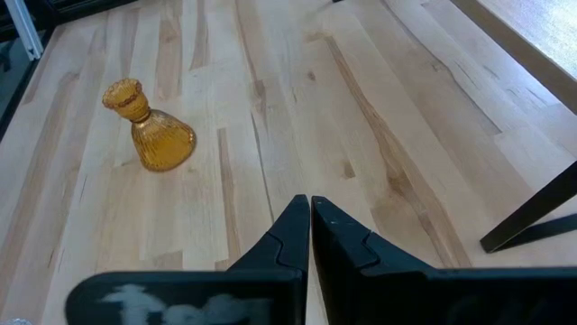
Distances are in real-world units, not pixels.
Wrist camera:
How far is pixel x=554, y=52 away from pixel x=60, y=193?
About 445 millimeters
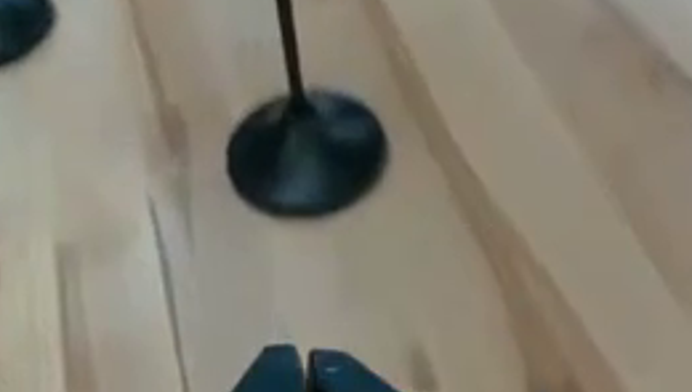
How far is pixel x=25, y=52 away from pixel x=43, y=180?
About 92 millimeters
